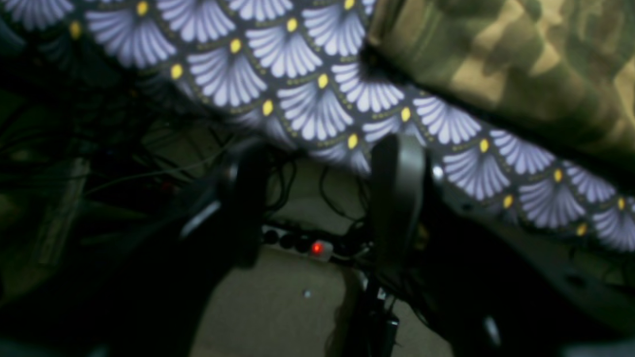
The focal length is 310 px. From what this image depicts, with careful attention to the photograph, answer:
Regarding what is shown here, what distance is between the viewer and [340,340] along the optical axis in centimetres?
88.8

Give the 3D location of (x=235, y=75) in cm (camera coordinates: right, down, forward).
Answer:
(-3.5, -4.4, 13.3)

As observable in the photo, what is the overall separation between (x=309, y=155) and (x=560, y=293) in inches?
4.07

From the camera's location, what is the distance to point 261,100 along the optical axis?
0.439 feet

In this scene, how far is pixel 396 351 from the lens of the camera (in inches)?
35.05

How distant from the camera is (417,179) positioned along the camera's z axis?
0.087m

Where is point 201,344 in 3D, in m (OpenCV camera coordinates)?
(-0.317, 0.452, 0.852)

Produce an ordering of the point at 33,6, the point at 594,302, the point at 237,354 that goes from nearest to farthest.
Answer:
the point at 594,302 < the point at 33,6 < the point at 237,354

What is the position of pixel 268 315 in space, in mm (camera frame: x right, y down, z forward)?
(-136, 384, 876)

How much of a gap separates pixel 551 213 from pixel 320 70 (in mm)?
128

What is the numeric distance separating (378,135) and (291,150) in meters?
0.039

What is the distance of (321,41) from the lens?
0.458 ft

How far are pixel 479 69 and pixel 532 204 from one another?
68 millimetres

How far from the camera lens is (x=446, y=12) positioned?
12.9cm

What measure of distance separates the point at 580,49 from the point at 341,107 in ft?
0.398

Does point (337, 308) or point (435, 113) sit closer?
point (435, 113)

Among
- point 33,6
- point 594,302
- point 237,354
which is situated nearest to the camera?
point 594,302

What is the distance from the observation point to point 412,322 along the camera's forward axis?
0.901m

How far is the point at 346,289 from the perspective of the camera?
903mm

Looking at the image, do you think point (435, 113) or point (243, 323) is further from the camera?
point (243, 323)

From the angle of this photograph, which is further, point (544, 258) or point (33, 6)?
point (33, 6)

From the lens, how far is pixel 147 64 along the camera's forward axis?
127 millimetres

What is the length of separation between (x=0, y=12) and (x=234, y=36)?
0.091 metres
